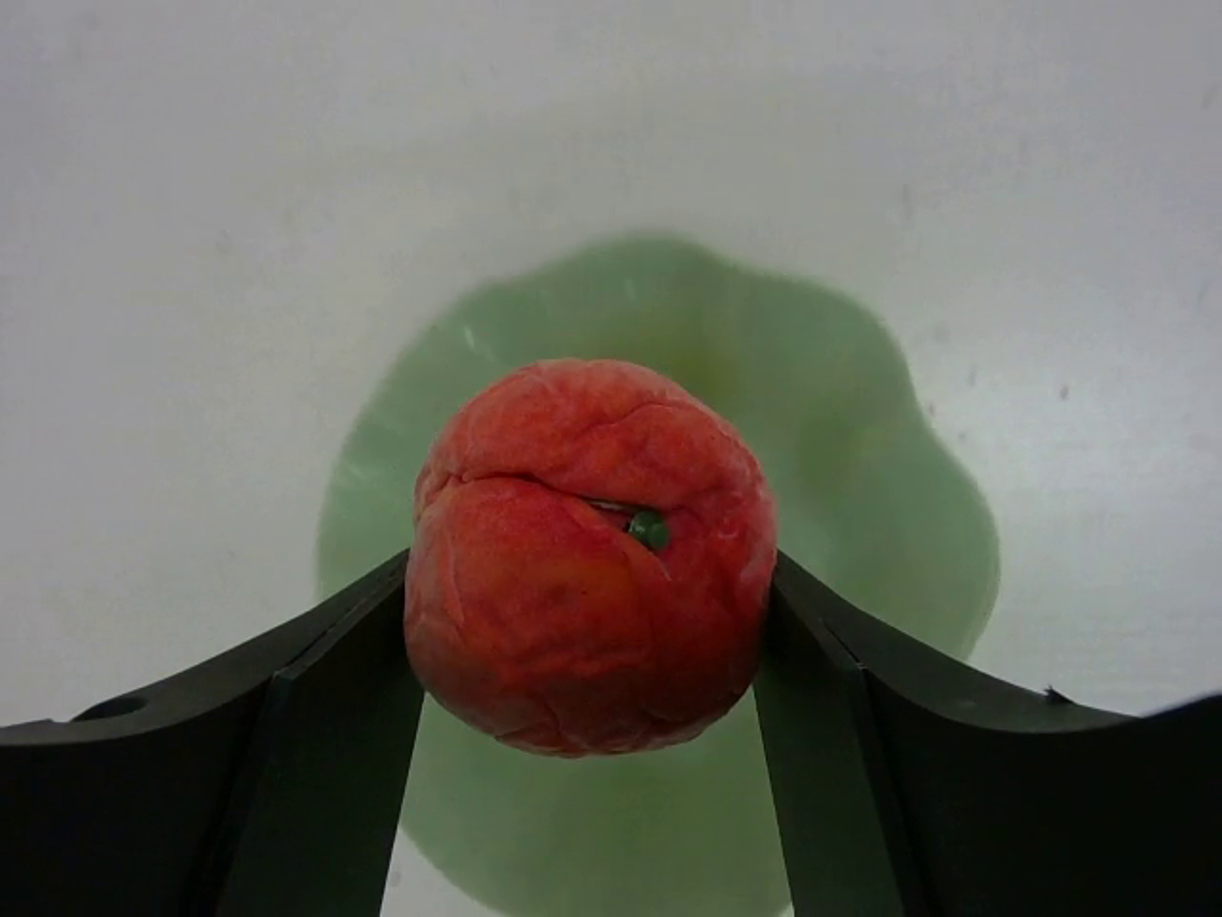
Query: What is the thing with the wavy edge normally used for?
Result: Holding or serving food.
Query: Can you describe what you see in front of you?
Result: I'm holding a round, red-orange, peach-like fruit with a wrinkled skin and a small green bit near its crease, between two dark gripper fingers. Below it is a pale green dish with a scalloped edge, resting on a whitish surface with a few small dark marks.
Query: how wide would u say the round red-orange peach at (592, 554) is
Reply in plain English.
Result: Side to side, the width of the round red-orange peach at (592, 554) is about 55 millimetres.
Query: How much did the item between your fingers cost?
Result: I can't tell its price from here.
